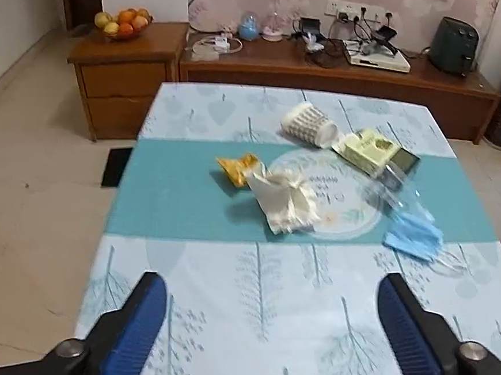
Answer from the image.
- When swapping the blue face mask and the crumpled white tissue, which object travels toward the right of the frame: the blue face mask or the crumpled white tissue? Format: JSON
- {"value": "the crumpled white tissue"}
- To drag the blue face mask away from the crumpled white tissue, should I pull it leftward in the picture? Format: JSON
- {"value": "no"}
